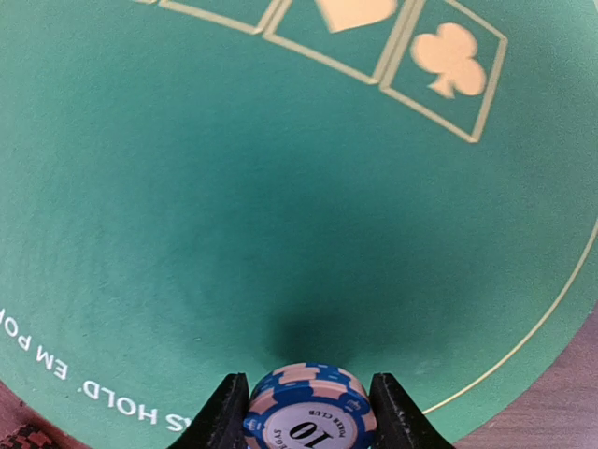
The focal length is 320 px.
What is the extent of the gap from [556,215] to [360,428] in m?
0.130

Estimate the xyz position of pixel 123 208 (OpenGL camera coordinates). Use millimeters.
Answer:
(-65, 5, -102)

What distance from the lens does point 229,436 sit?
2.50 inches

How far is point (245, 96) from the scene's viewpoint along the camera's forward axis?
3.98 inches

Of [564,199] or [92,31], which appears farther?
[564,199]

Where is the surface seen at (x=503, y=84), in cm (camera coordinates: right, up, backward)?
(8.4, 5.8, -10.7)

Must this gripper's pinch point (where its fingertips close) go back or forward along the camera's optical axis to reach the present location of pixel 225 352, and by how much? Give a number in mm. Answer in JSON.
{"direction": "forward", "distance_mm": 20}

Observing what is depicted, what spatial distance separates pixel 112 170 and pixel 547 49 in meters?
0.199

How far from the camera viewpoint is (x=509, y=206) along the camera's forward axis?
11.4cm

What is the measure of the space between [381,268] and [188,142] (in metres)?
0.082

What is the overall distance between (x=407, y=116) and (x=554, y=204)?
0.281 feet

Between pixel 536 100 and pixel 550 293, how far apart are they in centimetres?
9.3

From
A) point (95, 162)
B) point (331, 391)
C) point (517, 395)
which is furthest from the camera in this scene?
point (517, 395)

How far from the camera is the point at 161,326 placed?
4.30 inches

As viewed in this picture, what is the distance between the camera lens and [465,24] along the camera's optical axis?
4.04 inches

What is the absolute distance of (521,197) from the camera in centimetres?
11.4

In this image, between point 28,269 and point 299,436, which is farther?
point 28,269

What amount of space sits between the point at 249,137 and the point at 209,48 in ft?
0.121

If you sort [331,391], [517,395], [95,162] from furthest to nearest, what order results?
[517,395] > [95,162] > [331,391]

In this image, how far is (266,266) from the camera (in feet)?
0.358

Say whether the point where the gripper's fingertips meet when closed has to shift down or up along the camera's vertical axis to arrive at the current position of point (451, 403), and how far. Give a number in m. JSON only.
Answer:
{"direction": "down", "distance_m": 0.033}

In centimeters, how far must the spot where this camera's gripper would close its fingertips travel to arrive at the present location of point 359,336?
3.2

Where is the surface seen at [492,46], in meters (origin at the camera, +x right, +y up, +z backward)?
(0.081, 0.075, -0.105)

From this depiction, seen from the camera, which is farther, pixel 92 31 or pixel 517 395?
pixel 517 395

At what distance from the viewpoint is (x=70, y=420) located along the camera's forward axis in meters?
0.112

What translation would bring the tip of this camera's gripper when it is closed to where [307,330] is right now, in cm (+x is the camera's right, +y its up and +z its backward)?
(0.0, 1.4, -2.2)

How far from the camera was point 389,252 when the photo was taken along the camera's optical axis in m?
0.112
